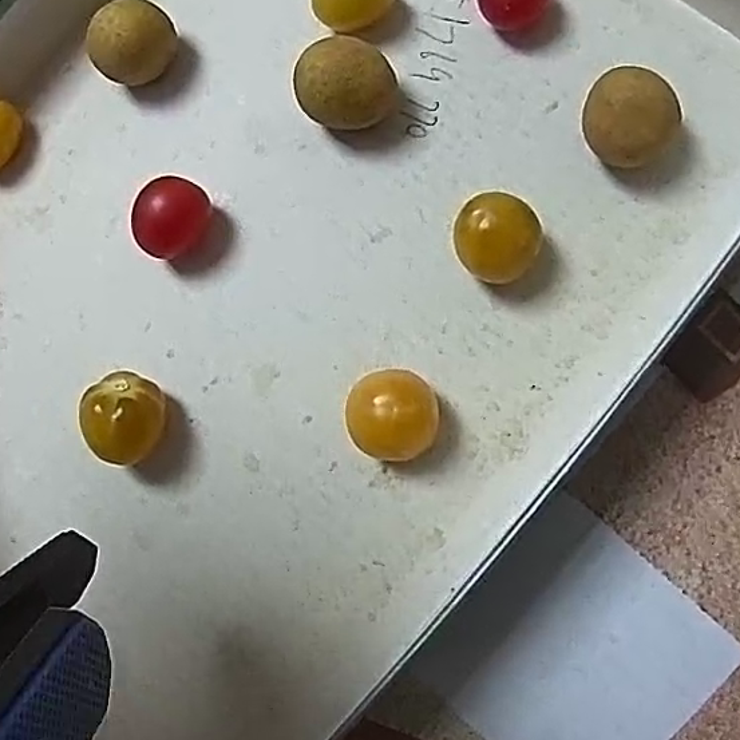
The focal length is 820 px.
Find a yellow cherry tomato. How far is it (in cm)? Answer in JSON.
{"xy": [392, 414], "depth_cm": 18.8}
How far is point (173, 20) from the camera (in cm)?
21.1
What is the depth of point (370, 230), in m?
0.21
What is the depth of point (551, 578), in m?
0.20
